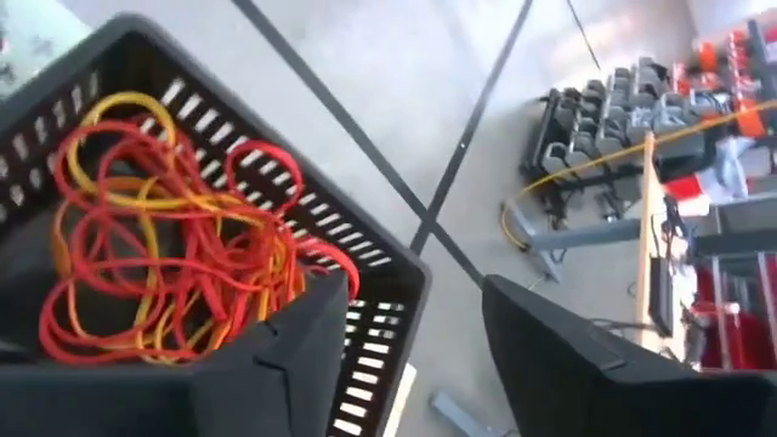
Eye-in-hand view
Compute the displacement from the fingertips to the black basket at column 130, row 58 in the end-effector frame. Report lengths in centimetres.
left: 9.1 centimeters, then up: 6.0 centimeters, then forward: 3.7 centimeters

